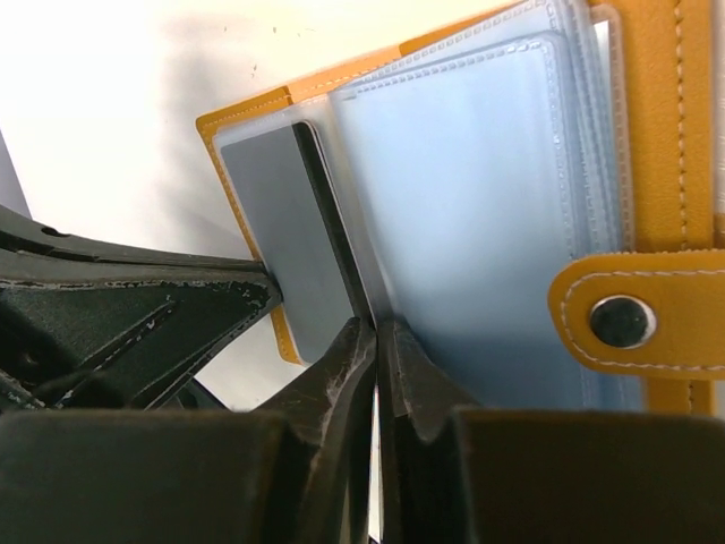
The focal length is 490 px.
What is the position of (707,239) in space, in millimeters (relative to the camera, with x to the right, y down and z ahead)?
(59, -5, 80)

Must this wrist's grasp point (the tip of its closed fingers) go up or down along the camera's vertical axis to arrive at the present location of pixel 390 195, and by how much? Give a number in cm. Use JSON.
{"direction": "up", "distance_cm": 3.7}

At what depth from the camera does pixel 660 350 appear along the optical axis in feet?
0.258

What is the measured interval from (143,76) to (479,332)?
19.9 cm

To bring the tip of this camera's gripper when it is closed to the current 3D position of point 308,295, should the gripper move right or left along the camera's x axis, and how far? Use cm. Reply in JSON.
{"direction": "left", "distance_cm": 2.3}

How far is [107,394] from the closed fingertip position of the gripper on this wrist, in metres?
0.099

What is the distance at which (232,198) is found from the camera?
19.7 cm

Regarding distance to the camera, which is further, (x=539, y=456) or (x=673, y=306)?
(x=673, y=306)

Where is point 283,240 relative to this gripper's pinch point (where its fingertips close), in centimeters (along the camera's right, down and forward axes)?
(-3.1, -2.8, 2.1)

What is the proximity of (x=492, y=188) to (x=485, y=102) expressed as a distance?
0.017 metres

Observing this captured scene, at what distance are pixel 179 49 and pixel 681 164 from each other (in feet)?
0.608

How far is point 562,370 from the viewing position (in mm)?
105

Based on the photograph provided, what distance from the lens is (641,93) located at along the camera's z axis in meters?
0.080

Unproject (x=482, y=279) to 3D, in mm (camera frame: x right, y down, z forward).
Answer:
(28, 2, 112)

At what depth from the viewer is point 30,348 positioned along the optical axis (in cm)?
15.9

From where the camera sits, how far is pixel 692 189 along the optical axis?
0.079 m

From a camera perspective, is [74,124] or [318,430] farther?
[74,124]

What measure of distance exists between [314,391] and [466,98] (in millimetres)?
66

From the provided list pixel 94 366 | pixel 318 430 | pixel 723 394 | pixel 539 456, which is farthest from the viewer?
pixel 94 366

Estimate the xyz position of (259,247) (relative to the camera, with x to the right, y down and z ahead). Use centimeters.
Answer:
(-3.8, -0.9, 18.6)

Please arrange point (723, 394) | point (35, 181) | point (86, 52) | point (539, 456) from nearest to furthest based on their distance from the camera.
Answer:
point (539, 456) → point (723, 394) → point (86, 52) → point (35, 181)

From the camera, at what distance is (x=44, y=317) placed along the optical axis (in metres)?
0.159

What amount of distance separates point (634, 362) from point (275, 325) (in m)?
0.146

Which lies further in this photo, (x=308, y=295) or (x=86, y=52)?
(x=86, y=52)

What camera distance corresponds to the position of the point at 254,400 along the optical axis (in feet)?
0.872

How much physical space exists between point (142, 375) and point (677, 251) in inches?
6.62

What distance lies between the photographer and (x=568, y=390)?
10.6cm
